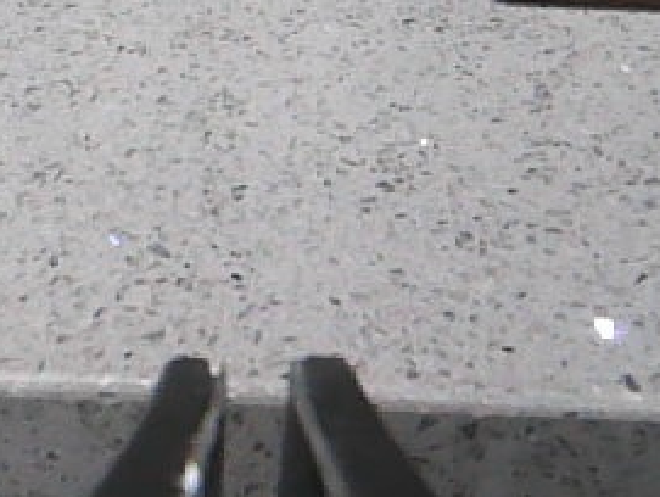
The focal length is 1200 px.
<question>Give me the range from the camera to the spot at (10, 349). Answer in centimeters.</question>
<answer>18.8 cm</answer>
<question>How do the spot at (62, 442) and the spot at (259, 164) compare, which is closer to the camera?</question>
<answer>the spot at (62, 442)</answer>
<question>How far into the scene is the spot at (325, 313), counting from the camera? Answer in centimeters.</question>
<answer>19.8 cm</answer>
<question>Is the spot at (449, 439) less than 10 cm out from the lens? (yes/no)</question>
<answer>no</answer>
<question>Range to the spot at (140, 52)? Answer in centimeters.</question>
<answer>25.4 cm</answer>
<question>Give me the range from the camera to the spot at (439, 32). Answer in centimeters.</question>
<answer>26.7 cm</answer>
